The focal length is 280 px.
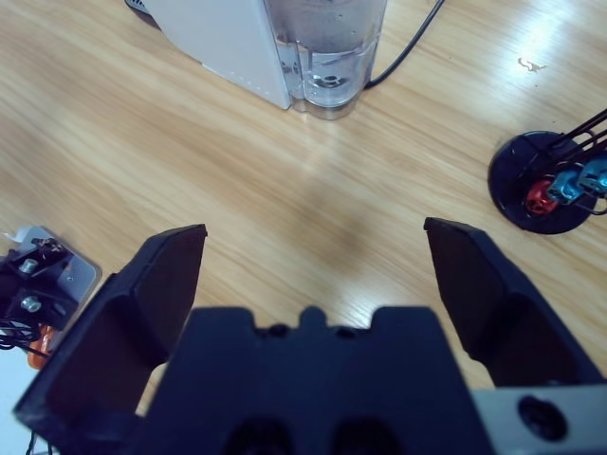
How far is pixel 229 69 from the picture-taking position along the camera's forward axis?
31.5 centimetres

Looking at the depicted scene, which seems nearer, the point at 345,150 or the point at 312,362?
the point at 312,362

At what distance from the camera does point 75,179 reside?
1.122ft

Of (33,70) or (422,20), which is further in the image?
(33,70)

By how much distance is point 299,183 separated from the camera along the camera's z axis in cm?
31.9

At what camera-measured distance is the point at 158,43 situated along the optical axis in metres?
0.36

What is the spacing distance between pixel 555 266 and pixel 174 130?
0.45m

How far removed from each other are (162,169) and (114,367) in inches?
12.52

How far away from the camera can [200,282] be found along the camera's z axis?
0.31 meters

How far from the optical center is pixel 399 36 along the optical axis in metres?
0.33

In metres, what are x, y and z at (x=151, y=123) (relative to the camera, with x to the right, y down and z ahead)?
(-0.196, -0.143, 0.343)

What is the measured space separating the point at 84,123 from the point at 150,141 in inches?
3.78

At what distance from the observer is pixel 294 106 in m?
0.33

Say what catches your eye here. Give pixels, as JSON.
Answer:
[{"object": "water tank", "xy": [327, 48]}]

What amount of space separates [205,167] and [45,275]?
0.21 m

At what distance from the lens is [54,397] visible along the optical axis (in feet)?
0.17

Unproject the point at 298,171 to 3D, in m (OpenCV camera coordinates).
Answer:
(-0.015, -0.079, 0.321)
